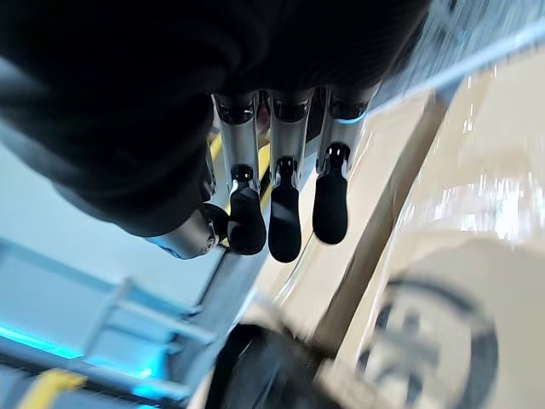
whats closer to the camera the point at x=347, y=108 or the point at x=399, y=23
The point at x=399, y=23.
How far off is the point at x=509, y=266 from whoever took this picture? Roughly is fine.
122 mm.
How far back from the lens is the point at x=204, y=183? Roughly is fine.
79 mm.
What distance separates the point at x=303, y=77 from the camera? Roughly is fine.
70 mm.
